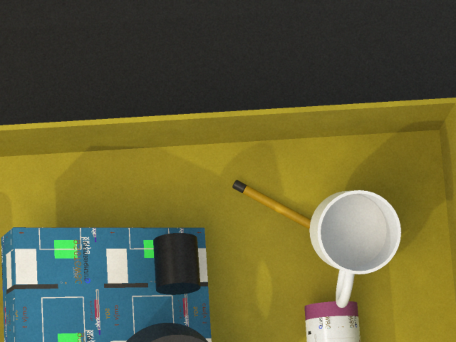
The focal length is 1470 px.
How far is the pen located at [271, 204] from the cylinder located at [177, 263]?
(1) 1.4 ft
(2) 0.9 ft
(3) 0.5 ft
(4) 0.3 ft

3

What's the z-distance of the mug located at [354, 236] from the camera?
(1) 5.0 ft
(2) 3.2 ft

1

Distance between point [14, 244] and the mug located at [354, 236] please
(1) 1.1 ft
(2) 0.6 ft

1

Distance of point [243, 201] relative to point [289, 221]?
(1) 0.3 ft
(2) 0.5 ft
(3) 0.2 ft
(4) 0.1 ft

3

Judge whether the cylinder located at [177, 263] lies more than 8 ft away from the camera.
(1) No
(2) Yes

1

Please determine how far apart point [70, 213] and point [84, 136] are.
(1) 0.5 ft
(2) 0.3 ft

2

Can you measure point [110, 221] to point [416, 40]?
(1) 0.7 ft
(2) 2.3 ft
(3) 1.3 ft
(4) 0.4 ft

3

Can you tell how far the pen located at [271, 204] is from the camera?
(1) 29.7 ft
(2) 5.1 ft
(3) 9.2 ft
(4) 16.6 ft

2

